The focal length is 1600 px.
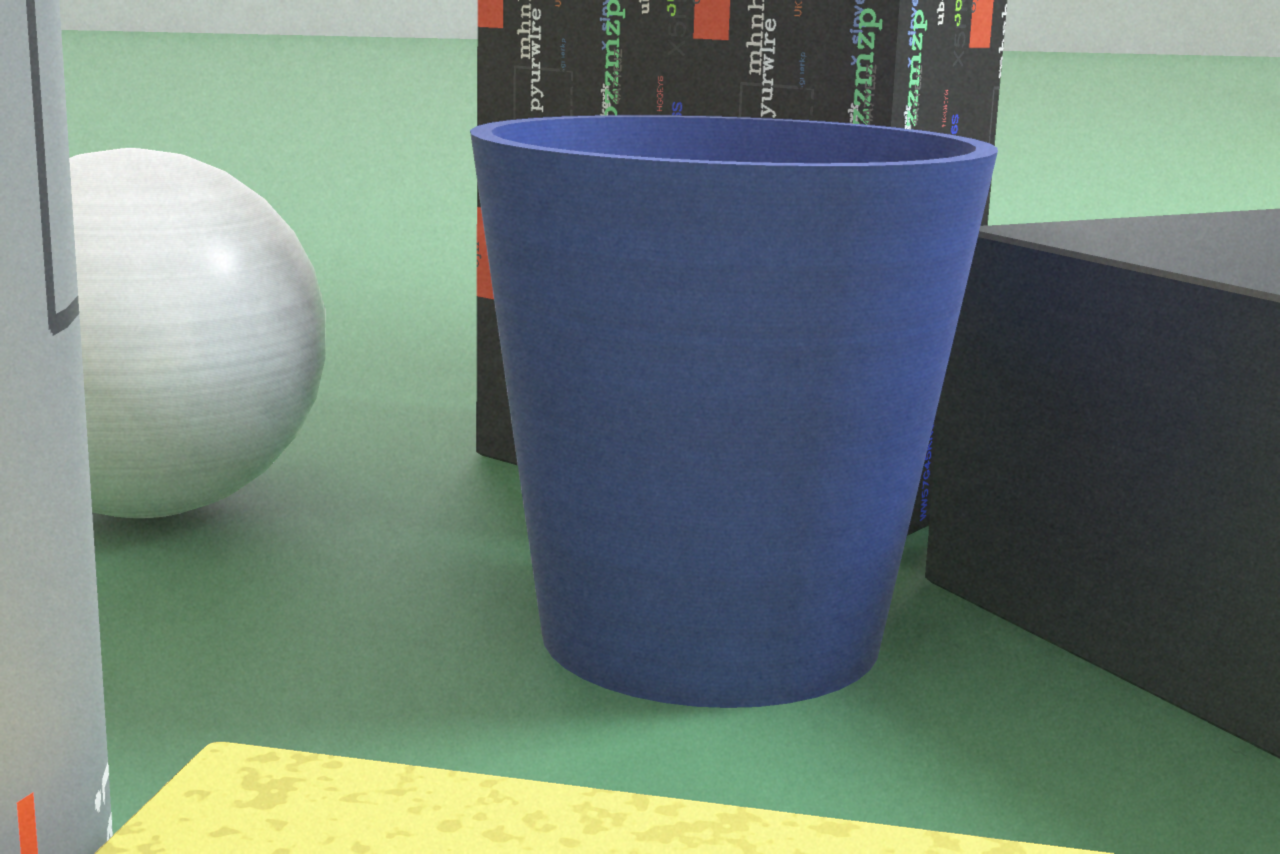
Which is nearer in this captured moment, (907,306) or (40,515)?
(40,515)

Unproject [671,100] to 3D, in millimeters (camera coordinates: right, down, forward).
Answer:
(6, -59, 291)

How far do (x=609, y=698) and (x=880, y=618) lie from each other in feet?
0.137

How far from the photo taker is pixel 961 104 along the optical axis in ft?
0.925

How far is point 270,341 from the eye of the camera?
274 mm

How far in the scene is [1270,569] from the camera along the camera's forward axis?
21.2cm

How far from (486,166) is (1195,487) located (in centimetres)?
10.7

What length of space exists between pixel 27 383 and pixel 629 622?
0.360 feet

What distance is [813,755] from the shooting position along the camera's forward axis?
0.212 metres

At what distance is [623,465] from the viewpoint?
8.41 inches

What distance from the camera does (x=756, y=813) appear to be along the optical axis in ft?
0.459

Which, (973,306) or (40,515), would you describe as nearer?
(40,515)

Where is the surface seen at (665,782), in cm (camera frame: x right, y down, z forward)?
(0.3, 4.5, 20.3)

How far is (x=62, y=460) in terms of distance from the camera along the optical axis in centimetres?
13.6

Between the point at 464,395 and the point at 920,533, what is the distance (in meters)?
0.134

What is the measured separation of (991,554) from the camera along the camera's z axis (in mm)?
260

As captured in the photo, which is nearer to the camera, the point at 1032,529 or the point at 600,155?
the point at 600,155
